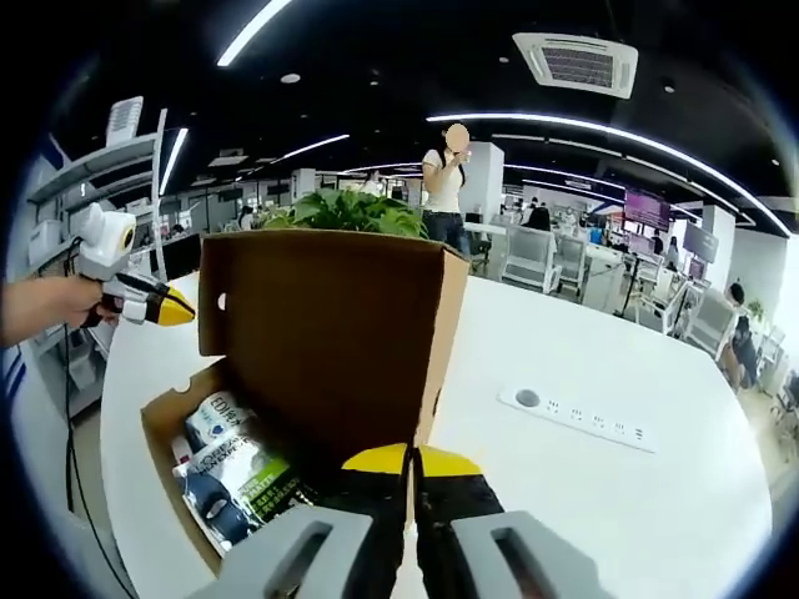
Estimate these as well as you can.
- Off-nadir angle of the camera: 69°
